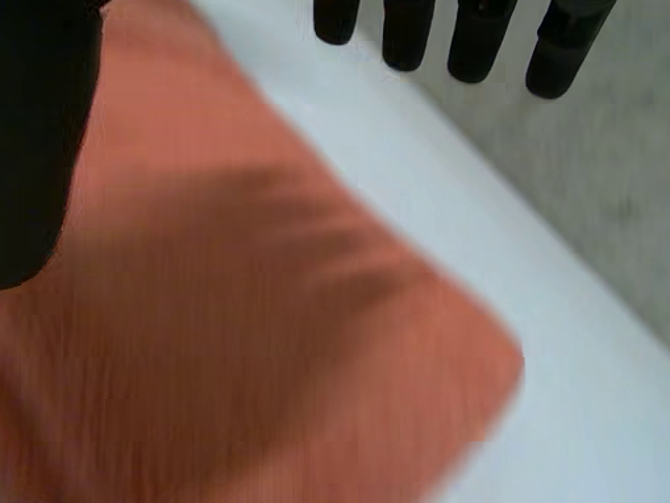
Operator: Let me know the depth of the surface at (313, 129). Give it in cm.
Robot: approx. 37.2 cm
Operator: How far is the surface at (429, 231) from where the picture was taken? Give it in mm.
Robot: approx. 373 mm
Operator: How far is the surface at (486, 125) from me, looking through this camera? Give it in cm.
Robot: approx. 67.2 cm
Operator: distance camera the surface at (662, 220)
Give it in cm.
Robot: approx. 57.9 cm
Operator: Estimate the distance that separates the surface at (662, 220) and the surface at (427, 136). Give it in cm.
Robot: approx. 27.4 cm
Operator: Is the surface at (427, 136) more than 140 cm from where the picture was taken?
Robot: no
